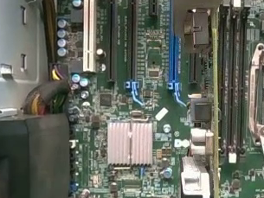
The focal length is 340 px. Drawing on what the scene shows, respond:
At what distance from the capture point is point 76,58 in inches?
13.74

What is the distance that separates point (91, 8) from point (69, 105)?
0.096m

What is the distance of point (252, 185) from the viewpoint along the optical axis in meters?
0.333

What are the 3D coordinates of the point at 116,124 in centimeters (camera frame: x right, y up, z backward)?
(-1.5, -2.5, -34.0)

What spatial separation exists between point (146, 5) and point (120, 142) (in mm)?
137

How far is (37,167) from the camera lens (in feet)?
0.824

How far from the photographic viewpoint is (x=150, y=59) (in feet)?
1.124

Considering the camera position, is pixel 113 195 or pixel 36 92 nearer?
pixel 36 92

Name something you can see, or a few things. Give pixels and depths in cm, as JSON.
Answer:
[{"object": "green motherboard", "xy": [137, 78], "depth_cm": 34.4}]

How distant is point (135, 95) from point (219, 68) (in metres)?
0.087

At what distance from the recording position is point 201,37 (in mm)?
133

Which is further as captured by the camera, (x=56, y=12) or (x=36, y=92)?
(x=56, y=12)

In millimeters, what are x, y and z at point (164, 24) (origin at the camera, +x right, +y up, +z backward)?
(33, 74, -341)

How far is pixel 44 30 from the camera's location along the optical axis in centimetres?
34.1

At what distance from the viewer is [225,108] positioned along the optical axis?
1.090ft

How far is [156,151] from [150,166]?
1.6cm

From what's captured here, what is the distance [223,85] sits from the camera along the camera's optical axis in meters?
0.332
